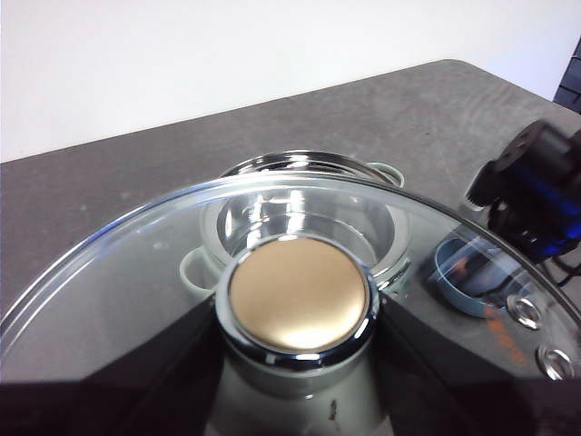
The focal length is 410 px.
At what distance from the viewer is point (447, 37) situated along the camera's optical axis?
1.091 meters

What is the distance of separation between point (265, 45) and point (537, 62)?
39.60 inches

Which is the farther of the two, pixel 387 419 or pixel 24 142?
pixel 24 142

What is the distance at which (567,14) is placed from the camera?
1.290 meters

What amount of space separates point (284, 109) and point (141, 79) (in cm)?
30.0

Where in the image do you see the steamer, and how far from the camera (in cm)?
(300, 182), 19.2 cm

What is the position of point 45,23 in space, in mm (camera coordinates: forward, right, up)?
(665, -405, 316)

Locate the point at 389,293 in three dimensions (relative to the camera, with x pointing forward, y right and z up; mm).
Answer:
(190, 43, -35)

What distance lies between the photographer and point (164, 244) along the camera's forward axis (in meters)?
0.180

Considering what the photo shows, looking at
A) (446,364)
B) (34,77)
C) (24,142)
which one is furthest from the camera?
(24,142)

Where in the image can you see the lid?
[127,281]

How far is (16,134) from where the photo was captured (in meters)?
0.752

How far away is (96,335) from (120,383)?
0.095m

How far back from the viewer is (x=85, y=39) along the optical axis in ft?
2.324

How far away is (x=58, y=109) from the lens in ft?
2.495

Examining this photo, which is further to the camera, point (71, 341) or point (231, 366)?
point (71, 341)

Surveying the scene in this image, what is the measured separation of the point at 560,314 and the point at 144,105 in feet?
2.727

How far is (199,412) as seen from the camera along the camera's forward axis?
0.331 feet

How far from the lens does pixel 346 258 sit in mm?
109
